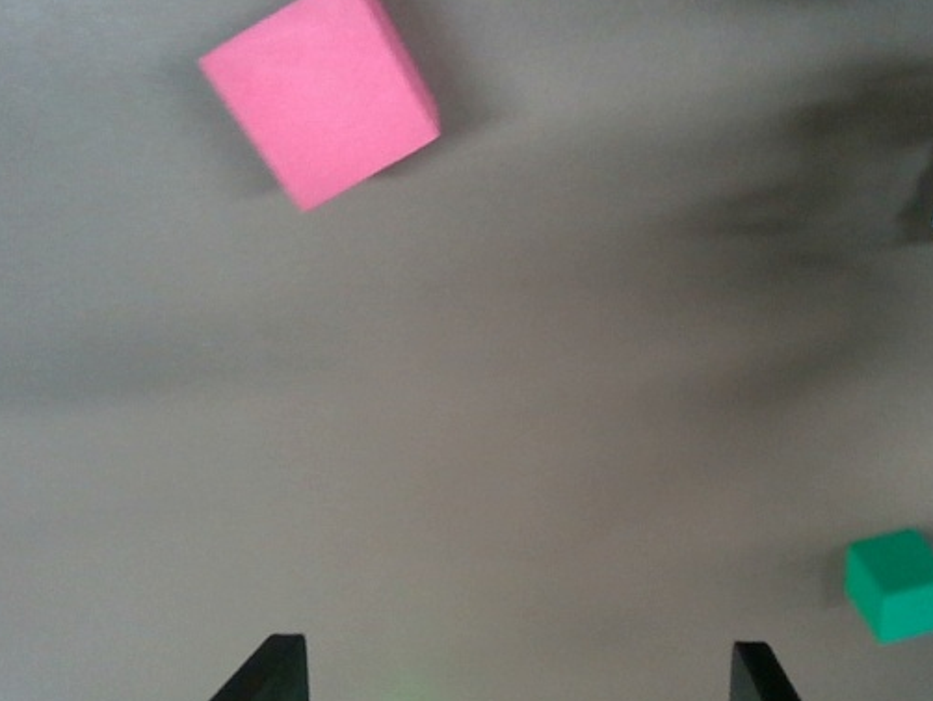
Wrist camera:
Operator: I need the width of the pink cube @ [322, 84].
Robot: Edge to edge, the pink cube @ [322, 84] spans 0.063 m.
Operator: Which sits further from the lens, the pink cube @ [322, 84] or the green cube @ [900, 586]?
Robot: Between the green cube @ [900, 586] and the pink cube @ [322, 84], the one lying at greater depth is the green cube.
